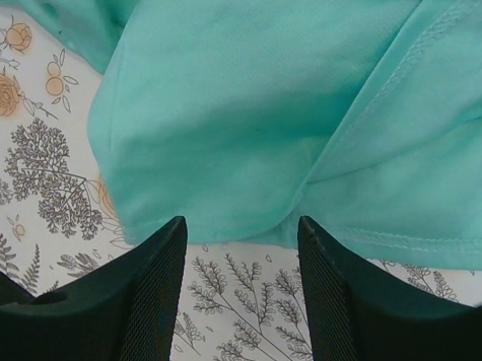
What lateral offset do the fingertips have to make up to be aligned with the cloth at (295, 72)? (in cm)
right by 2.2 centimeters
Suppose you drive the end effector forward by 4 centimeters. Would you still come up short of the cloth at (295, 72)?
yes
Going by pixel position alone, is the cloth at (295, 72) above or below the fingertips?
above
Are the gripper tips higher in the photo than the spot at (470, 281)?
yes
